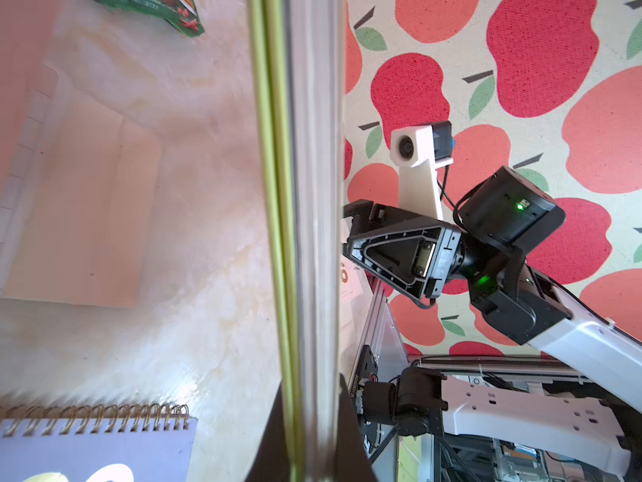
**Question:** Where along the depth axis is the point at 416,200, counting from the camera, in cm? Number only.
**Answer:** 23.2

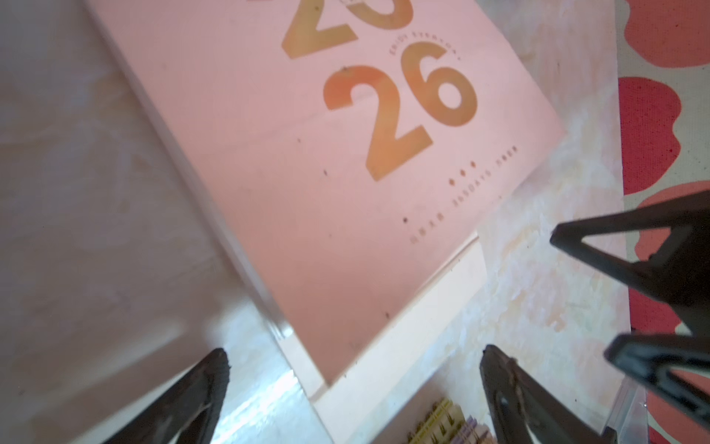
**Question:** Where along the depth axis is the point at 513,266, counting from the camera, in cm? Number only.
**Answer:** 22.2

